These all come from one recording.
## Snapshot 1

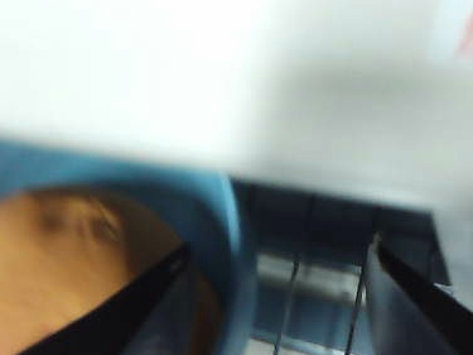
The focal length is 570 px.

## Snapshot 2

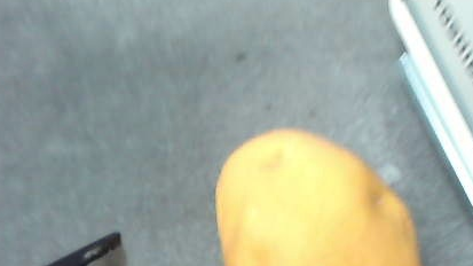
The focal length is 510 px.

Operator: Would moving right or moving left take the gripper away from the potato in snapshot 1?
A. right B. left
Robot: A
